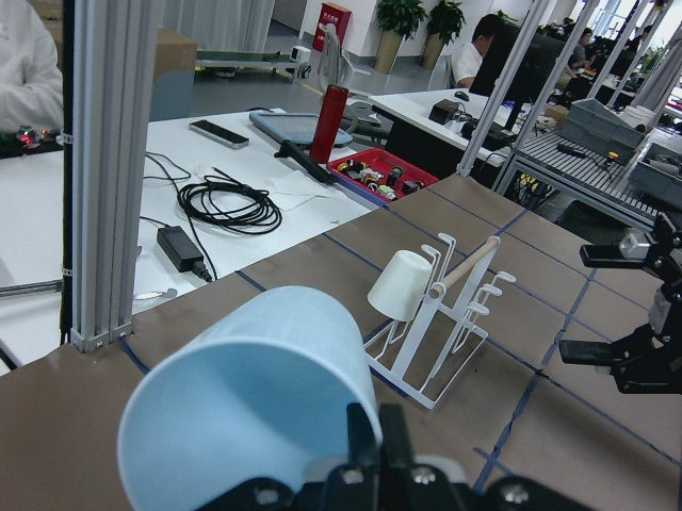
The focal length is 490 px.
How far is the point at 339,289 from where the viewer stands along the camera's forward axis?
2.830 ft

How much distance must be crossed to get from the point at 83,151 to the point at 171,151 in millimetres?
850

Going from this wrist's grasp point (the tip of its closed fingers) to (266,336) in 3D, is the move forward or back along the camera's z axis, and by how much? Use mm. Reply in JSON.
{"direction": "back", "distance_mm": 19}

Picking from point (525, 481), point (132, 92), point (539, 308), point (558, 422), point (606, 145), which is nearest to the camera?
point (525, 481)

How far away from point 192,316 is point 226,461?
54.9cm

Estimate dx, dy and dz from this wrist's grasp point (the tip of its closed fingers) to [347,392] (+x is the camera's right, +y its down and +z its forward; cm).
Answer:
(-1.1, -0.2, 4.4)

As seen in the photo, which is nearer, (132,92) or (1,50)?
(132,92)

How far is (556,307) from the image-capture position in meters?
1.03

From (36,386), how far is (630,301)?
3.887 ft

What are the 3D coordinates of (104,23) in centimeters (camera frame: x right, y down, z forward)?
(-19.4, -19.1, 40.1)

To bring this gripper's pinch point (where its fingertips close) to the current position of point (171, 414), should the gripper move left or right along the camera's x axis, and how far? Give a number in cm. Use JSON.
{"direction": "left", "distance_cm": 7.1}

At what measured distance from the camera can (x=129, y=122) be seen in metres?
0.47

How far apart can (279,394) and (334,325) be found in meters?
0.06

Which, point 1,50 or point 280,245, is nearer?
point 280,245

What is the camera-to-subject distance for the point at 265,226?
110.4cm

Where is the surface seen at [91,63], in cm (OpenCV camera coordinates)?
(-21.0, -16.2, 41.1)

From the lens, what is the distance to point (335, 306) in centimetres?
20.5

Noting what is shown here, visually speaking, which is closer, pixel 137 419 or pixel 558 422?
pixel 137 419

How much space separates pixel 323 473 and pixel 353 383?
1.46 inches

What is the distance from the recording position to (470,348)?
2.724 ft

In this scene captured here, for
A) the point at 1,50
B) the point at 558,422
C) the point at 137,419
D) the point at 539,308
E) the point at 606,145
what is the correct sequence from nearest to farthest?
the point at 137,419, the point at 558,422, the point at 539,308, the point at 1,50, the point at 606,145

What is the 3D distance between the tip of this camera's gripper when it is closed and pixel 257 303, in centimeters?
6.6

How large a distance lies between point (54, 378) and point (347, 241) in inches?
23.03

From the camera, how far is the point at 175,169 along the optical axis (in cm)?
119.4

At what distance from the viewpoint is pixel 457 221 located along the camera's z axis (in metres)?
1.24

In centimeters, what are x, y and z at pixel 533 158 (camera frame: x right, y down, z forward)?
(75.9, -39.9, 197.7)

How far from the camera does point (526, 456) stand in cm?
67.2
